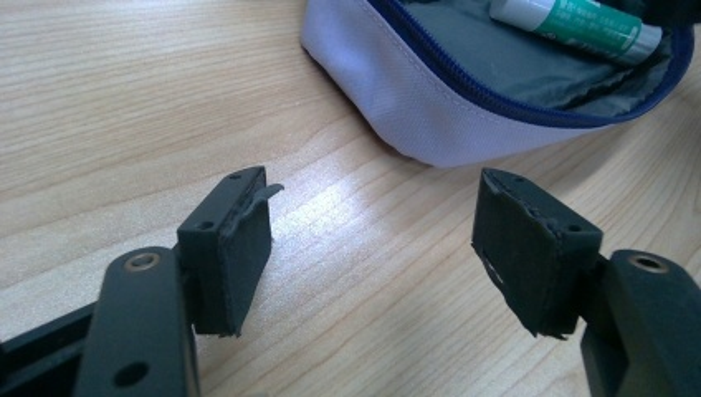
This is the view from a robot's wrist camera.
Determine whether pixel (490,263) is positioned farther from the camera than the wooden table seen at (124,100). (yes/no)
No
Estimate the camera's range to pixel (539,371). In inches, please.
Pixel (539,371) has a depth from the camera of 4.9 in.
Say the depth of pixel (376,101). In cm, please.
Along the camera's viewing axis, pixel (376,101) is 13.9 cm out.
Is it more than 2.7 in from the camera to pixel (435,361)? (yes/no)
Yes
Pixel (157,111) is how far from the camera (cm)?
Pixel (157,111) is at a depth of 12.7 cm.
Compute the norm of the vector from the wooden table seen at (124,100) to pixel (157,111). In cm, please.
distance from the wooden table seen at (124,100) to pixel (157,111) is roughly 1.2 cm
